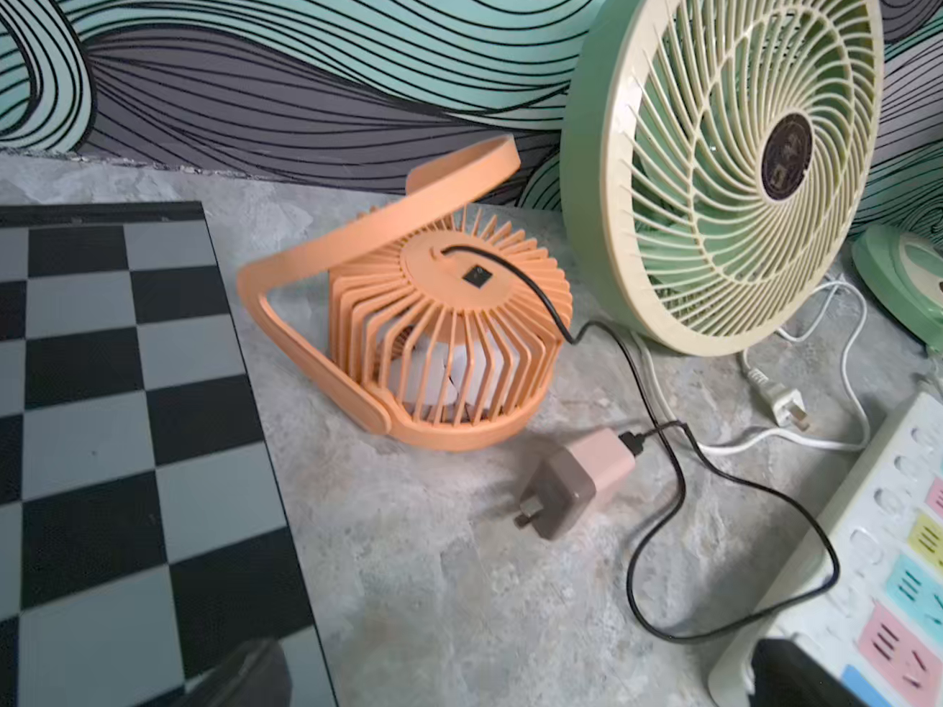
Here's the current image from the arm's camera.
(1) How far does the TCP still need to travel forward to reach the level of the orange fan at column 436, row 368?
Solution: approx. 0.14 m
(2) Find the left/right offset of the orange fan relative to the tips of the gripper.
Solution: left by 0.04 m
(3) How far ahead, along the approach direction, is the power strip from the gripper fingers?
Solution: approx. 0.15 m
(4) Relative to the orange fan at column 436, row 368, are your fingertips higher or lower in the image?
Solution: lower
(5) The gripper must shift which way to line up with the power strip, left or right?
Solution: right
